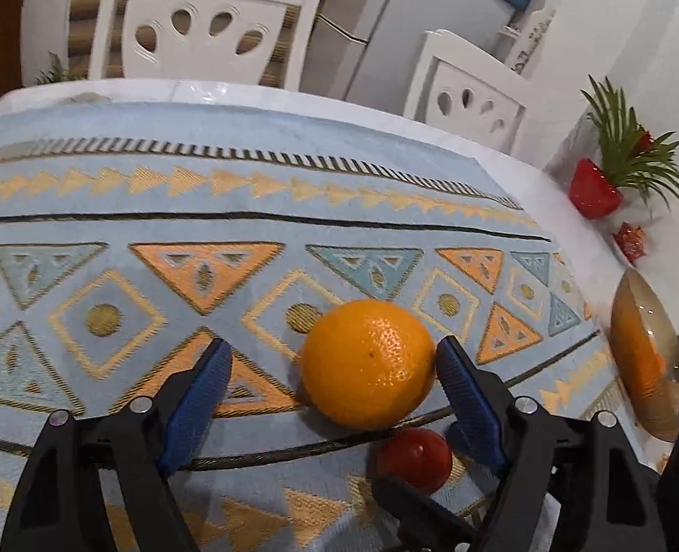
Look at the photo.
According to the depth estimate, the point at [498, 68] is 500 millimeters from the camera.
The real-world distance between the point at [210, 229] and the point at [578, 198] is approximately 792 millimeters.
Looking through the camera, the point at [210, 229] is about 165 millimeters away.
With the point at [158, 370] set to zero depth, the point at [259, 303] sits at 38 millimeters.
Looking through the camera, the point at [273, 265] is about 168 millimeters away.
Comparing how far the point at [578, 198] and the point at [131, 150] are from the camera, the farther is the point at [578, 198].
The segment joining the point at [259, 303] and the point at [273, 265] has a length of 25 millimeters.
